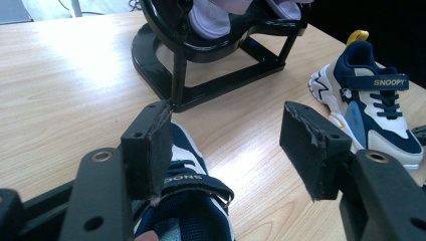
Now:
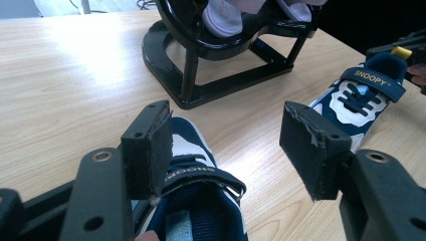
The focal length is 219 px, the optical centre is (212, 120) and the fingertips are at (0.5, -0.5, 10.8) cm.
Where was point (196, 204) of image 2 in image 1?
[185, 212]
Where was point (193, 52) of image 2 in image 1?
[180, 55]
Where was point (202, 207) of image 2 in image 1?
[191, 215]
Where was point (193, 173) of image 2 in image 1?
[179, 181]
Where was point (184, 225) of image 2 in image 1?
[173, 233]
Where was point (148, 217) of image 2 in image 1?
[136, 224]
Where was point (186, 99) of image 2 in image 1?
[176, 103]
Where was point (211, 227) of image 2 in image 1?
[200, 235]
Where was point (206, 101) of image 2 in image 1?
[197, 104]
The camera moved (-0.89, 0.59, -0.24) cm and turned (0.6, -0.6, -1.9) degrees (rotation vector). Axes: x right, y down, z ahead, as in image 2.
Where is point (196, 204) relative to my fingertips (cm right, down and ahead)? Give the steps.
In image 1: (185, 212)
Lens distortion: small
Corrected for the turn = (185, 212) rotated by (-0.6, 0.6, 1.9) degrees = (184, 214)
Parallax in x = 184 - 196 = -12 px
Pixels from centre = 184 - 212 = -28 px
Depth = (focal length * move right - pixels from centre * move ahead) / parallax = (219 * (-0.89) - (-28) * (-0.24)) / (-12) = (-194.91 - 6.72) / (-12) = -201.63 / (-12) = 16.8 cm
Right of the camera = (x - centre x) * depth / focal length = (196 - 212) * 16.8 / 219 = -1.2 cm
Down from the camera = (y - centre y) * depth / focal length = (204 - 120) * 16.8 / 219 = 6.4 cm
From the fingertips = (right, down, depth) - fingertips = (-1.2, 6.4, 16.8) - (0.5, -0.5, 10.8) = (-1.7, 6.9, 6.0) cm
Between the fingers? no
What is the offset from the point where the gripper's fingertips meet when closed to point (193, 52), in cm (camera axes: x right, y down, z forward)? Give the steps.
In image 1: (180, 55)
Lens distortion: small
Corrected for the turn = (180, 55) rotated by (-0.6, 0.6, 1.9) degrees = (185, 57)
Parallax in x = 185 - 193 = -8 px, too small to triangulate
Depth ≈ 25.2 cm
Right of the camera = (x - centre x) * depth / focal length = (193 - 212) * 25.2 / 219 = -2.2 cm
Down from the camera = (y - centre y) * depth / focal length = (52 - 120) * 25.2 / 219 = -7.8 cm
From the fingertips = (right, down, depth) - fingertips = (-2.2, -7.8, 25.2) - (0.5, -0.5, 10.8) = (-2.7, -7.3, 14.4) cm
Between the fingers? no
